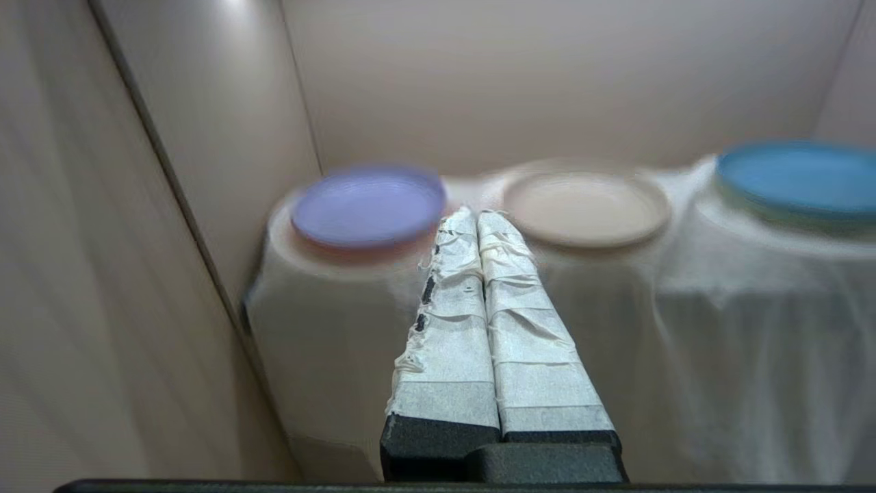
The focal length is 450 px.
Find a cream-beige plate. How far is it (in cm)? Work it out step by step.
Pixel: (576, 209)
Edge pixels: (503, 205), (669, 214)
Span in the image = √((669 - 503)² + (214 - 205)²) = 166 px
Actual span ≈ 19.2 cm
Depth = focal length · actual span / span in the image = 450 · 19.2 / 166 = 52.0 cm
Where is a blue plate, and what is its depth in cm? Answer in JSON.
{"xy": [804, 179], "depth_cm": 55.1}
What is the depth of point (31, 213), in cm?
27.6
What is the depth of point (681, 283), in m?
0.467
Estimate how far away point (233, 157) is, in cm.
50.9
